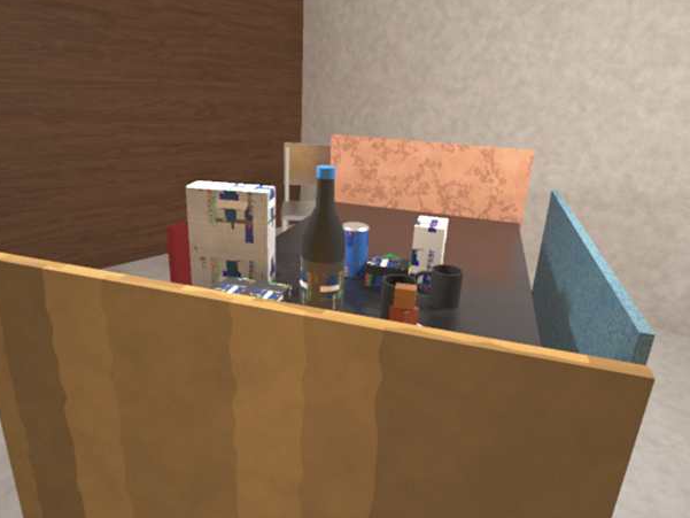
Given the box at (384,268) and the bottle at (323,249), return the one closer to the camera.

the bottle

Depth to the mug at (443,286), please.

97.7cm

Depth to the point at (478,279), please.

116.2cm

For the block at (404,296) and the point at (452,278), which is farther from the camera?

the point at (452,278)

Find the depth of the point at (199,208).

94.2cm

